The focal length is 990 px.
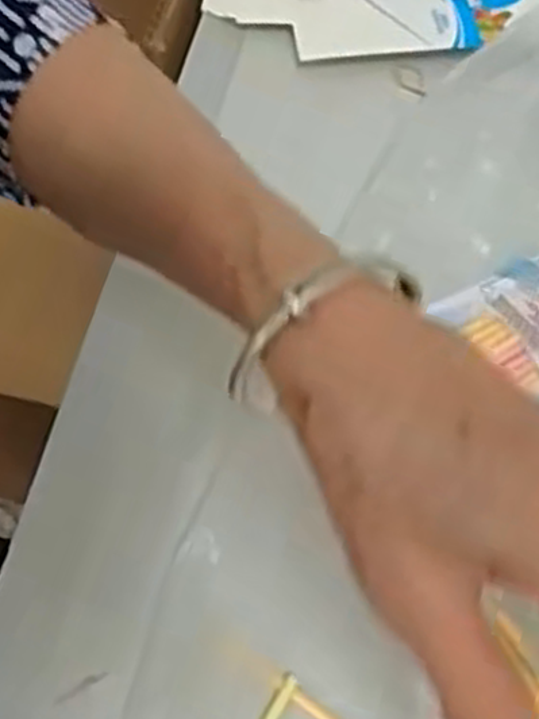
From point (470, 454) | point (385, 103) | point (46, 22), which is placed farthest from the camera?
point (385, 103)

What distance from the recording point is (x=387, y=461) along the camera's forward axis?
0.22m

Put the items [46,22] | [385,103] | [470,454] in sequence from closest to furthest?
[470,454] → [46,22] → [385,103]

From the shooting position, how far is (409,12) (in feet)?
1.68

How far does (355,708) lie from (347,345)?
0.16m

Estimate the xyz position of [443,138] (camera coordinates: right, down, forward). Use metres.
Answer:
(0.083, -0.105, 0.467)

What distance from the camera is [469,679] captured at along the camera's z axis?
236 millimetres

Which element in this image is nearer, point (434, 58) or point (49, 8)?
point (49, 8)

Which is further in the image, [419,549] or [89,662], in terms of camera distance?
[89,662]

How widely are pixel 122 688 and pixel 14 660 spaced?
0.125 ft

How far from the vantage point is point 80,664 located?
34.3 centimetres

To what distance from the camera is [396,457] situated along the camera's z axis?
21.9 centimetres

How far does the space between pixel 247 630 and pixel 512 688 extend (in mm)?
130

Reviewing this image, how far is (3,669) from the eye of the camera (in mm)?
340

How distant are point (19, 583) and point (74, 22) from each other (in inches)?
7.68

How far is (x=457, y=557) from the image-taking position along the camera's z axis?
0.22 m

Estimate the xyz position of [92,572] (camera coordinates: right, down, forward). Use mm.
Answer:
(-63, 76, 361)

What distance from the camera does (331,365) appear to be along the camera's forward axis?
224 millimetres

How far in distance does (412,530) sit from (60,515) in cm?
18.5

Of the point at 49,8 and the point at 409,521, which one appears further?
the point at 49,8

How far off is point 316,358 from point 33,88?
0.14 metres

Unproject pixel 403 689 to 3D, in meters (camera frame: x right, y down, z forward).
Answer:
(0.044, 0.109, 0.339)

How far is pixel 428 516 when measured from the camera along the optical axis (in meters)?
0.22
